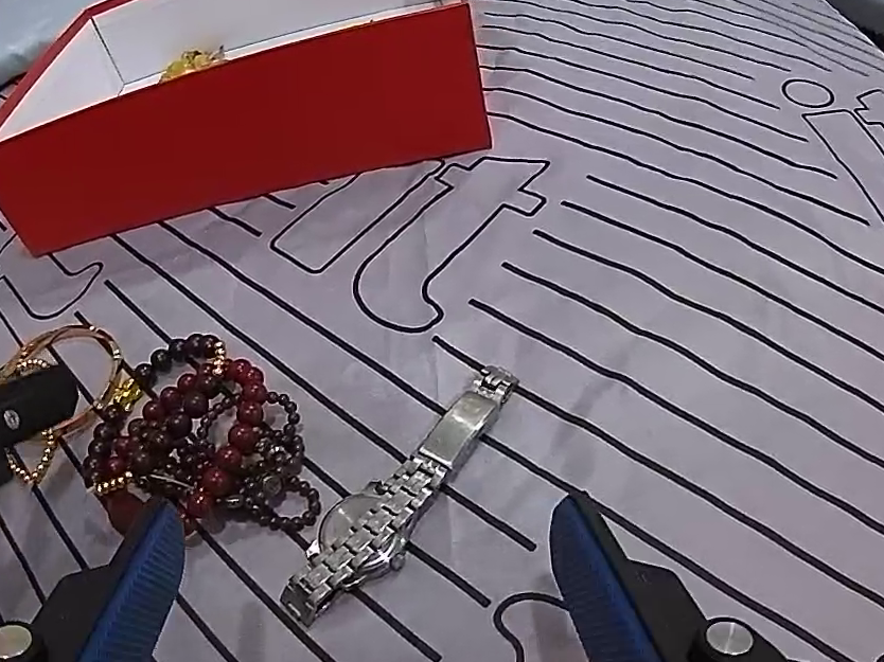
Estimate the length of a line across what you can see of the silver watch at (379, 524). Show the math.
Real size ~ 7.9 cm
Endpoints: (287, 609), (495, 418)
Size in pixels = sqrt((495 - 287)**2 + (609 - 418)**2) = 282 px
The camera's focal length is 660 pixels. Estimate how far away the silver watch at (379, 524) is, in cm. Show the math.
Depth = focal length * real size / size in pixels = 660 * 7.9 / 282 = 18.5 cm
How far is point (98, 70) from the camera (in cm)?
38.1
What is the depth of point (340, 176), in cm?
27.3
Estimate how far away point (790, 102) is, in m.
0.240
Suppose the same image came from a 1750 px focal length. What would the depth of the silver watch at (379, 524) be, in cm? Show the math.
Depth = focal length * real size / size in pixels = 1750 * 7.9 / 282 = 49.0 cm
